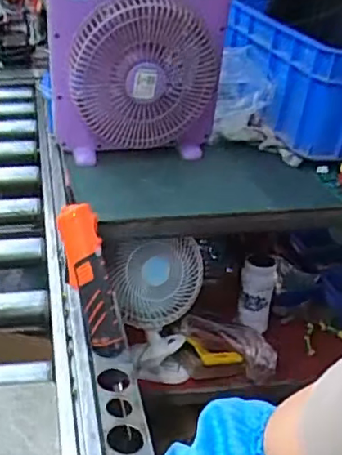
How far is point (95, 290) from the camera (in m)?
0.685
